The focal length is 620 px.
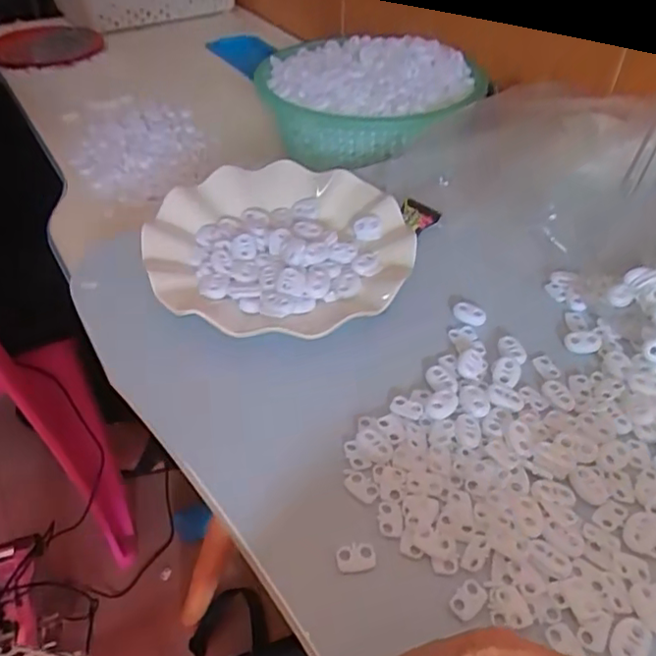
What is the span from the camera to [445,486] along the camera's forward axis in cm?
31.8

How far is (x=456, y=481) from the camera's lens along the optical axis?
321mm

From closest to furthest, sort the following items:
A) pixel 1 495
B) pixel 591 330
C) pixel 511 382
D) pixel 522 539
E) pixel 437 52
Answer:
1. pixel 522 539
2. pixel 511 382
3. pixel 591 330
4. pixel 437 52
5. pixel 1 495

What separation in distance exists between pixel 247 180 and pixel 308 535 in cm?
29.3

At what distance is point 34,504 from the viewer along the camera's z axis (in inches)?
54.97

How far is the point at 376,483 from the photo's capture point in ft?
1.044

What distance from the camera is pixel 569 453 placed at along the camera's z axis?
0.329 meters

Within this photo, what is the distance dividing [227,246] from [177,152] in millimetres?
322

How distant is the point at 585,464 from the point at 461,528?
80 millimetres

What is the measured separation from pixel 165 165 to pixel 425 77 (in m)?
0.294

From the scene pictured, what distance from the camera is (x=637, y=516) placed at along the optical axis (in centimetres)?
30.8

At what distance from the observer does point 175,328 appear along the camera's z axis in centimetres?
38.7

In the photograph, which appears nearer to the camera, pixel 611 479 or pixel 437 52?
pixel 611 479

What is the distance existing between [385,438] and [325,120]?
0.366m

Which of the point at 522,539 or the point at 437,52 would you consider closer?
the point at 522,539

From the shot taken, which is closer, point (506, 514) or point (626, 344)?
point (506, 514)

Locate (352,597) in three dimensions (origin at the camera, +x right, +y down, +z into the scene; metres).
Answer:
(0.011, 0.122, 0.279)

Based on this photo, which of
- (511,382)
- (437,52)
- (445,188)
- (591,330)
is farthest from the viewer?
(437,52)

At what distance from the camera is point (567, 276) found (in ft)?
1.405

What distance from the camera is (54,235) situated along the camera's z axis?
606 millimetres

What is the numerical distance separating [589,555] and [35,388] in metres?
0.738

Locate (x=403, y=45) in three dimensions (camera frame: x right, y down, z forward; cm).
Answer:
(8.0, -30.2, 66.0)

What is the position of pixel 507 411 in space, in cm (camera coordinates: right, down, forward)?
(10.2, 4.8, 35.1)
